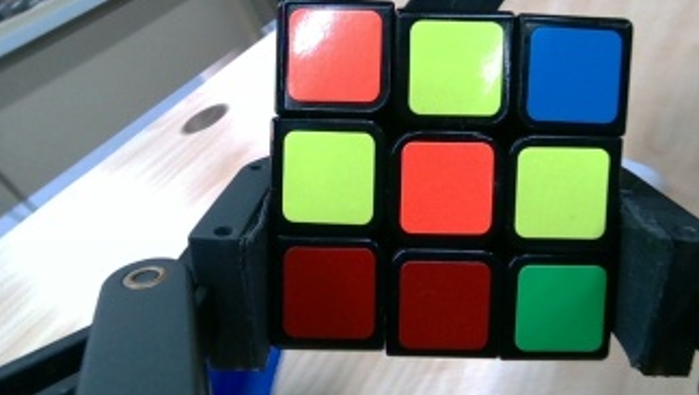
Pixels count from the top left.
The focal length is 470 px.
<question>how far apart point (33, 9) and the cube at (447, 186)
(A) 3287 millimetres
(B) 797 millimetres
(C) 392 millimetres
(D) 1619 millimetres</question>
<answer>(D) 1619 millimetres</answer>
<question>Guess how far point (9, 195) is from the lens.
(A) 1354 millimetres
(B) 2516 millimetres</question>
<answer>(A) 1354 millimetres</answer>
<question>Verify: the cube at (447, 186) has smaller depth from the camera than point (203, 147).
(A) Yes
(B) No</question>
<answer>(A) Yes</answer>
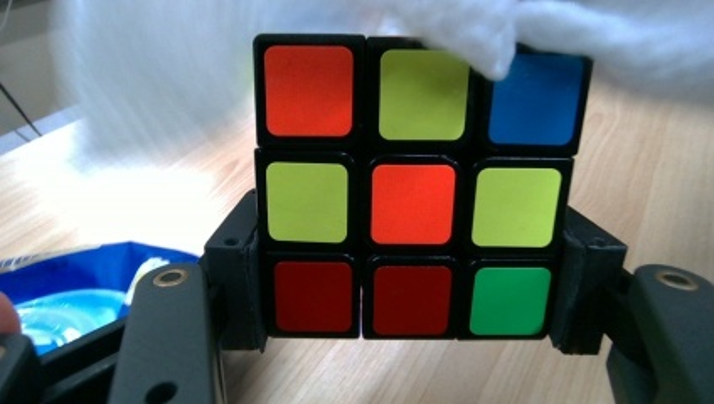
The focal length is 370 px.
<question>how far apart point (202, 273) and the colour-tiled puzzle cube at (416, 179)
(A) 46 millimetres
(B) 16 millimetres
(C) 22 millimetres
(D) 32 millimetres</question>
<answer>(A) 46 millimetres</answer>
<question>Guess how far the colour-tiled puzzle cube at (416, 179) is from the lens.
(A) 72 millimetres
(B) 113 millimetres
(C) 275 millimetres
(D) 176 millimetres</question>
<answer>(A) 72 millimetres</answer>
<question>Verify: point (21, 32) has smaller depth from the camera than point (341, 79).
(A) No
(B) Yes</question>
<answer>(A) No</answer>
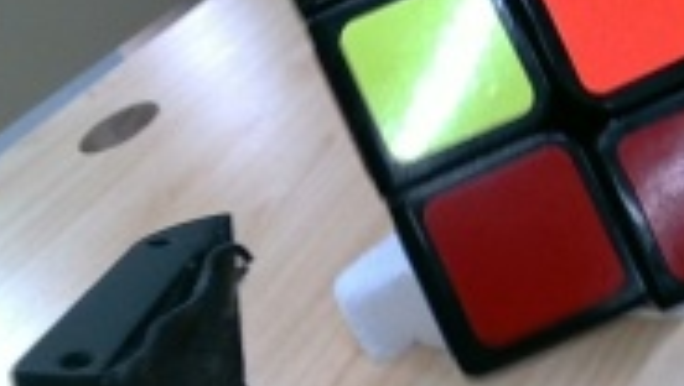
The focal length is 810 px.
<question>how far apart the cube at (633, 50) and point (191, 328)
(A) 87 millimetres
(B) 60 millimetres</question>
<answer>(B) 60 millimetres</answer>
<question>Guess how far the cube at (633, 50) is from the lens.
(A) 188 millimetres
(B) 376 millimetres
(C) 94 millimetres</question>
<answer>(C) 94 millimetres</answer>
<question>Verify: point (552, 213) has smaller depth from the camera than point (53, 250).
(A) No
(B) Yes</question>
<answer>(B) Yes</answer>
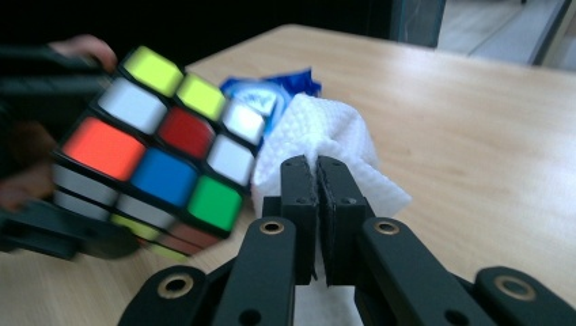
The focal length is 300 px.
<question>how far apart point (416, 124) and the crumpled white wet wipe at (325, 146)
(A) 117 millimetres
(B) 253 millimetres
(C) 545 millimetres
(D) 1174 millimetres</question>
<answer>(B) 253 millimetres</answer>
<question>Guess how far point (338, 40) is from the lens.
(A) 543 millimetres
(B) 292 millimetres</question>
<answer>(A) 543 millimetres</answer>
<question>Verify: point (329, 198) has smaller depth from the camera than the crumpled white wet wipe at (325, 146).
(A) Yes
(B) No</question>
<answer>(A) Yes</answer>
